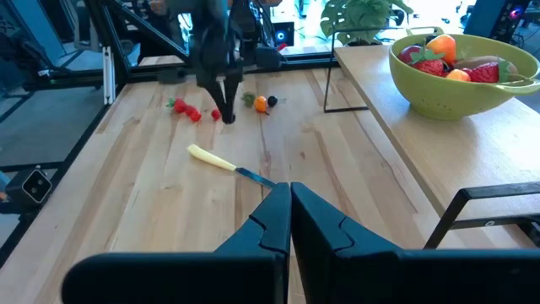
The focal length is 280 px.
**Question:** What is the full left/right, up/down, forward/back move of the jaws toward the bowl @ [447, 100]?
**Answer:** Should be 179 millimeters right, 5 millimeters up and 194 millimeters forward.

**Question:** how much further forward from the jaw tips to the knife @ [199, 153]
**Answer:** It's 385 millimeters.

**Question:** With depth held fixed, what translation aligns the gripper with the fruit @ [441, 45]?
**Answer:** You'd go 194 millimeters right and 60 millimeters up.

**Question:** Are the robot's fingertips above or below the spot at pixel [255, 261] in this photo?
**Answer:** In the photo, the robot's fingertips are above the spot at pixel [255, 261].

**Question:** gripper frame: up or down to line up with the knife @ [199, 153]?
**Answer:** In the gripper frame, pointing straight at the knife @ [199, 153] requires the gripper to move down.

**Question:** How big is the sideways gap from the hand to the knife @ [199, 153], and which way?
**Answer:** About 141 millimeters left.

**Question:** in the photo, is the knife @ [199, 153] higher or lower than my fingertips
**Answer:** In the photo, the knife @ [199, 153] appears higher than the fingertips.

